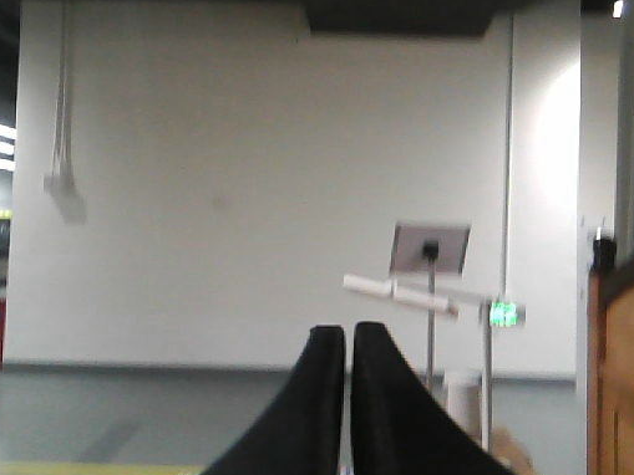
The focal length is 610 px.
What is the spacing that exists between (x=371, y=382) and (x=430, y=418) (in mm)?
12

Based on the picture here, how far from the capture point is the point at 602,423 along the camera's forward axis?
145.0cm

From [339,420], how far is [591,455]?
1.64 metres

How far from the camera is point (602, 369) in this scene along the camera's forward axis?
1.45 m

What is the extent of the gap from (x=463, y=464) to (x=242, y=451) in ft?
0.09

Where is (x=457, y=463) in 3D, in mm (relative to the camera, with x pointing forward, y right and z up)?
(73, 16, -26)

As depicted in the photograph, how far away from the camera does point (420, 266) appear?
2.29m

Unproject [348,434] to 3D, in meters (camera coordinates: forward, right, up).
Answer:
(0.199, 0.010, -0.063)

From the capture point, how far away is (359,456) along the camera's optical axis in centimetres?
9.8

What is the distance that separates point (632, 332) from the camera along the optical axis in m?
1.30

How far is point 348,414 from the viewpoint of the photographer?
101 millimetres

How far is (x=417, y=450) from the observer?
0.247ft

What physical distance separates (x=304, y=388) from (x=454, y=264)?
2.28 m

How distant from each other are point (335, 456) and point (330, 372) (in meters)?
0.02

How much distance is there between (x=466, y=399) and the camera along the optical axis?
6.131 feet

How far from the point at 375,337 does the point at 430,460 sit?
0.04 meters

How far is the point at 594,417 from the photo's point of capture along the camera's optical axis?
4.825 feet

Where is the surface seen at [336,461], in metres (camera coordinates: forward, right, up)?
(0.072, 0.002, -0.026)
